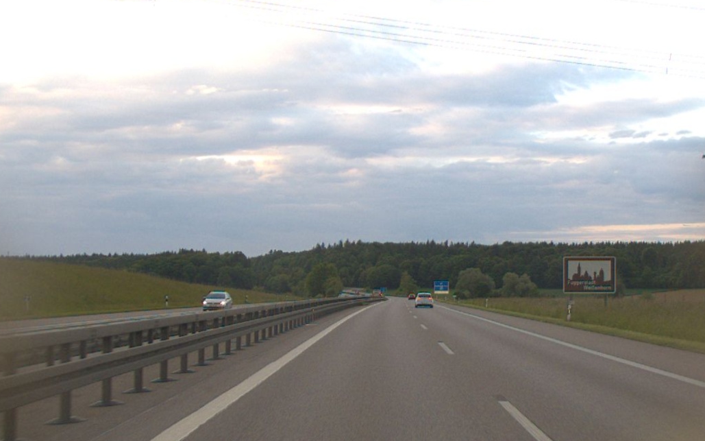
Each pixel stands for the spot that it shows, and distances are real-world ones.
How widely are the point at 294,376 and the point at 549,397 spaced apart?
510cm

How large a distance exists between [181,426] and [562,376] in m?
9.64

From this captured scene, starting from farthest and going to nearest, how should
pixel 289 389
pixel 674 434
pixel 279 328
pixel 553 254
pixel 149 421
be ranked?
pixel 553 254, pixel 279 328, pixel 289 389, pixel 149 421, pixel 674 434

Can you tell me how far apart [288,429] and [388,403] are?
3373mm

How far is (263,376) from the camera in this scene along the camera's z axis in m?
19.3

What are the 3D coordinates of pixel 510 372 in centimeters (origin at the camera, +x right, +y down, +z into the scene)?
(301, 276, 2083)

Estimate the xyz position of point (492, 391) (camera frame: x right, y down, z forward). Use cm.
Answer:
(216, 252, 1687)

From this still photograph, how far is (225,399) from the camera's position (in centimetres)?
1544

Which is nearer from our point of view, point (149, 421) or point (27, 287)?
point (149, 421)

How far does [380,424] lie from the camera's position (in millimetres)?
12634

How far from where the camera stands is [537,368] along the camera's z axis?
22350mm

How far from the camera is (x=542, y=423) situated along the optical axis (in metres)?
13.0

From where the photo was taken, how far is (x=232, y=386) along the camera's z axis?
17.5m

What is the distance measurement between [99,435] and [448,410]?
458 cm

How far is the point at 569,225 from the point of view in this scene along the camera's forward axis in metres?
63.5

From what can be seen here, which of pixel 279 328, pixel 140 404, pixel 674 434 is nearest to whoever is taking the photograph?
pixel 674 434

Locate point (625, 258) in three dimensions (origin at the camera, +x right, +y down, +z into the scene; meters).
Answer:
(15.69, 2.09, 62.74)

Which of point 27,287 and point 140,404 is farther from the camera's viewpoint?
point 27,287

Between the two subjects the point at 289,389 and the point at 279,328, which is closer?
the point at 289,389

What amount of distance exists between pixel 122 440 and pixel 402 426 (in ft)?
10.3

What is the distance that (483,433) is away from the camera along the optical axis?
1190cm

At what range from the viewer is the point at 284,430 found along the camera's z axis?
477 inches

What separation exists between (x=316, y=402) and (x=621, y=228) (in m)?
50.5
